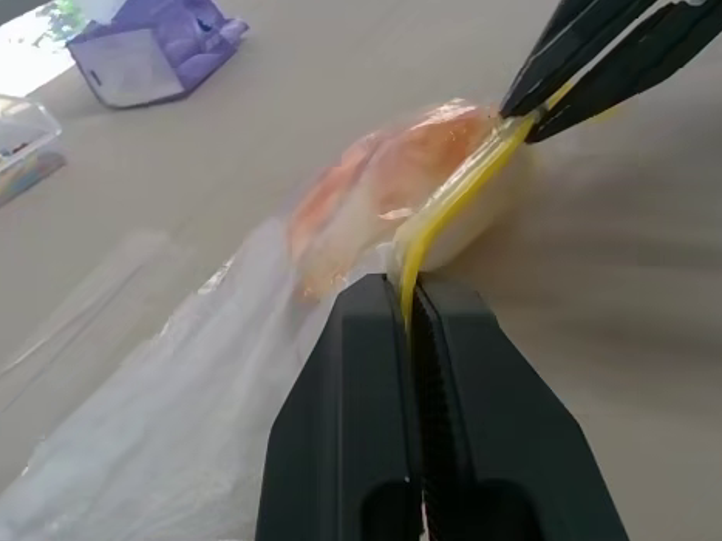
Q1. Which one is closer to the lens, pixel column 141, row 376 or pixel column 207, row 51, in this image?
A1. Pixel column 141, row 376 is nearer.

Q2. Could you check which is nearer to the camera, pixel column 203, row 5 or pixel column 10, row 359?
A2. Should be pixel column 10, row 359.

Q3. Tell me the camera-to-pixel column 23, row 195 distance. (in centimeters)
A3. Its depth is about 39.3 centimetres.

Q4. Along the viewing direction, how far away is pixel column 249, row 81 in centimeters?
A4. 42.8 centimetres, roughly.

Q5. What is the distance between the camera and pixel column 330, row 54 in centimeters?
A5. The camera is 42.3 centimetres from pixel column 330, row 54.

